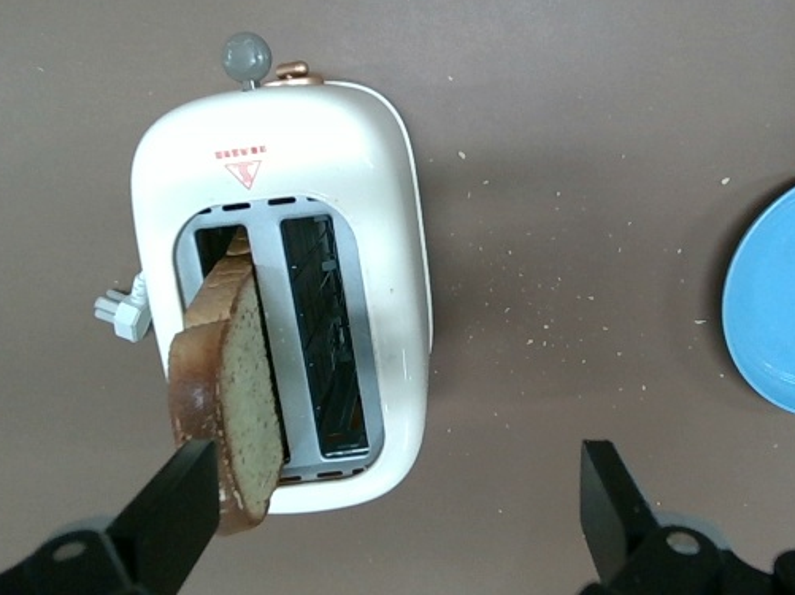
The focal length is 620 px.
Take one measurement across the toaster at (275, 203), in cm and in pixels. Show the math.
True size ≈ 24.4 cm
Opposite edges: (253, 35), (316, 510)
Size in the image = sqrt((316 - 253)^2 + (510 - 35)^2) = 479 px
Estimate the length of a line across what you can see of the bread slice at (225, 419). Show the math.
True size ≈ 10.4 cm
Opposite edges: (203, 287), (244, 528)
Size in the image = sqrt((244 - 203)^2 + (528 - 287)^2) = 244 px
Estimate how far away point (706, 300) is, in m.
0.474
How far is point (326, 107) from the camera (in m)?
0.287
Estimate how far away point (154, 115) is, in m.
0.437
